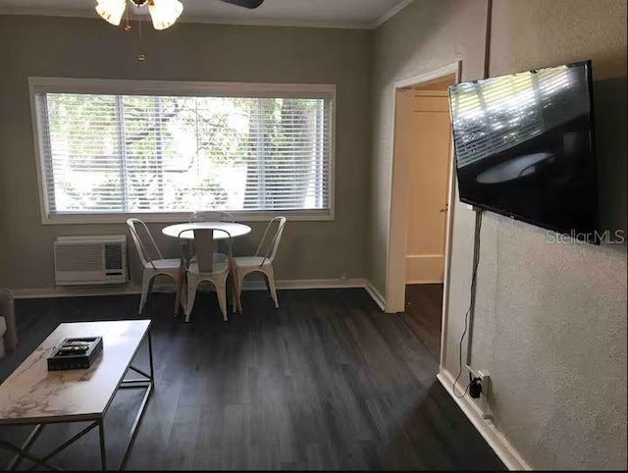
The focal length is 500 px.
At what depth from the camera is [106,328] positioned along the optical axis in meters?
3.01

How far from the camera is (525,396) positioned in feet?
7.66

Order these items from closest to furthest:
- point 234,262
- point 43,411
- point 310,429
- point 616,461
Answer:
point 616,461 → point 43,411 → point 310,429 → point 234,262

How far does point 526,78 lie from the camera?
79.7 inches

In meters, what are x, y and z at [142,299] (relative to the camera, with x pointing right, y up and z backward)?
(-1.52, -0.56, -4.45)

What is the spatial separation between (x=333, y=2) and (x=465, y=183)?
231 cm

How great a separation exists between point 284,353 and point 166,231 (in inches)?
64.7

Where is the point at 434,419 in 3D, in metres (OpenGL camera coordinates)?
(0.69, -1.04, -2.86)

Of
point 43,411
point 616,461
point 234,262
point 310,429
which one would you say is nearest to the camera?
point 616,461

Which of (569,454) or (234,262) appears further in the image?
(234,262)

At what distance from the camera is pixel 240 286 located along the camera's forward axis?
458 cm

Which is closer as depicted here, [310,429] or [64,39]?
[310,429]

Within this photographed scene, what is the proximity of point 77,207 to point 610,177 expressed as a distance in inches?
184

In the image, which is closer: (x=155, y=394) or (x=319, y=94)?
(x=155, y=394)

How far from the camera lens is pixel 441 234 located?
5.41 m

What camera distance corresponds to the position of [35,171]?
4.79 meters

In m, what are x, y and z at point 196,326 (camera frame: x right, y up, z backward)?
(-0.99, -0.76, -4.21)

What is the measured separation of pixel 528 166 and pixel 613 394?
91 cm

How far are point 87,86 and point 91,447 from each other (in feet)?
11.3

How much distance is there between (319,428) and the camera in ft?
9.04

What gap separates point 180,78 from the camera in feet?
15.8

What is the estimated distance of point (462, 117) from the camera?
2.62 m

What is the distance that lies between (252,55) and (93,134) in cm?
173
